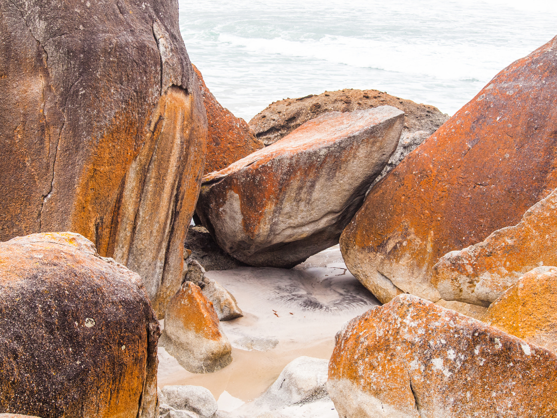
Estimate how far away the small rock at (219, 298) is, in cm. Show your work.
Opposite edges: (205, 277), (232, 319)
True size ~ 33.6 cm
Size in pixels = sqrt((232 - 205)**2 + (319 - 277)**2) = 50 px
Focal length ~ 500 px
Depth = focal length * true size / size in pixels = 500 * 33.6 / 50 = 336.0 cm
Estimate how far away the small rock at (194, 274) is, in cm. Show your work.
Opposite edges: (191, 260), (201, 288)
True size ~ 21.9 cm
Size in pixels = sqrt((201 - 191)**2 + (288 - 260)**2) = 30 px
Depth = focal length * true size / size in pixels = 500 * 21.9 / 30 = 365.0 cm
